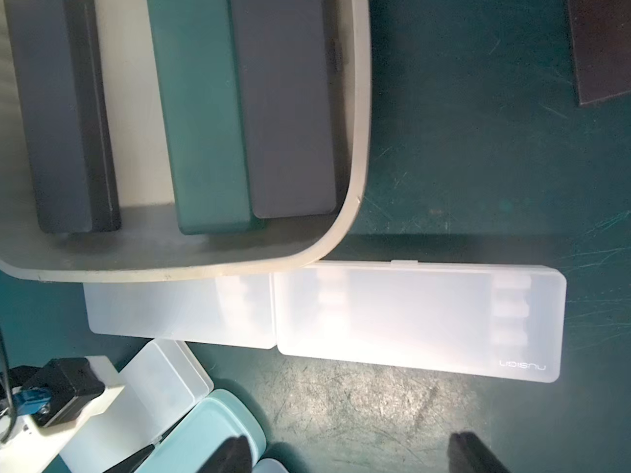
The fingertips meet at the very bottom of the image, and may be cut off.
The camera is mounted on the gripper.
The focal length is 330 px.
1. Please estimate how far the green case at (x=190, y=21) lies ahead of the gripper tips along its pointing axis.
Roughly 0.220 meters ahead of the tips.
2. To line the hand up with the green case at (x=190, y=21), how far left or right, and how far up or down?
Needs 0.112 meters to the left and 0.135 meters up to point at the green case at (x=190, y=21).
